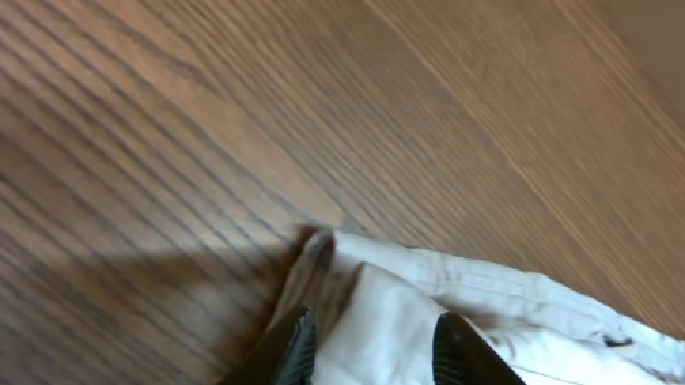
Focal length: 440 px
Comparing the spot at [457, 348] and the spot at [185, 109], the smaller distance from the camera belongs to the spot at [457, 348].
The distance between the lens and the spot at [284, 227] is 0.180 meters.
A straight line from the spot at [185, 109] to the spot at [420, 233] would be 0.115 meters long.
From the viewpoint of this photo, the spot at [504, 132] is 0.241 meters away.
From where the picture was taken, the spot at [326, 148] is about 0.193 meters away.
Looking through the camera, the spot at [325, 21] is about 0.202 meters away.
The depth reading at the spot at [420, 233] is 0.208 meters.
